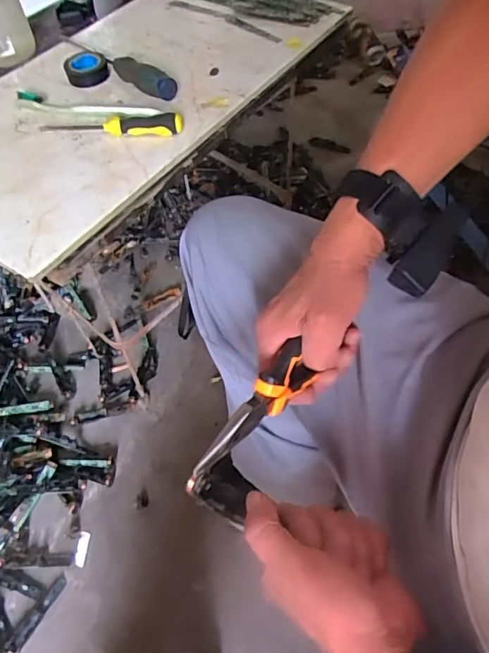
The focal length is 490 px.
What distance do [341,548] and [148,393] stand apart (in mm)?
593

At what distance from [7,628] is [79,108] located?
0.668 meters

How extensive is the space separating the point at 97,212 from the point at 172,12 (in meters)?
0.359

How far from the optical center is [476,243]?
759mm

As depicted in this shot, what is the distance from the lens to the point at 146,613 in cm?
67.7

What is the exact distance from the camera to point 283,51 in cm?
59.7

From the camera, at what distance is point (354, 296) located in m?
0.339

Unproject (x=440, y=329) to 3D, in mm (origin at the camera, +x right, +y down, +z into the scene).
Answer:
(152, 2, 380)

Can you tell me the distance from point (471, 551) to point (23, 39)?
0.731m

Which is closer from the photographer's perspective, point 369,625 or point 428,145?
point 369,625

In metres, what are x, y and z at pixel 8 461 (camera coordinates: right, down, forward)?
(-0.360, 0.206, 0.752)

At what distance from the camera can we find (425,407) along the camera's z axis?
1.195 feet

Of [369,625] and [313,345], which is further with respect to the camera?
[313,345]

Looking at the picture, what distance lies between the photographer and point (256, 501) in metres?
0.307

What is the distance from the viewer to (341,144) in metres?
1.094

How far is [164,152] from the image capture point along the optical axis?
51.3cm

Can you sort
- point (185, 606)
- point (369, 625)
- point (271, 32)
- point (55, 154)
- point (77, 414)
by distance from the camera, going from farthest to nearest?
point (77, 414) > point (185, 606) > point (271, 32) > point (55, 154) > point (369, 625)

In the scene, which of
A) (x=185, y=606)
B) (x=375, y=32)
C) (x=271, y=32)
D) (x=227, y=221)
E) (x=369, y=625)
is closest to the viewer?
(x=369, y=625)

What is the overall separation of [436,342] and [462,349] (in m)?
0.020

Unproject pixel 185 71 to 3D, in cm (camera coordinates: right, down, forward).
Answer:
(-7.1, -30.8, 59.5)

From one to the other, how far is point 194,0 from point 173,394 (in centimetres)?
58.6

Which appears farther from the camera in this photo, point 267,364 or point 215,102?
point 215,102

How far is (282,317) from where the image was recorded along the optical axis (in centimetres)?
34.9
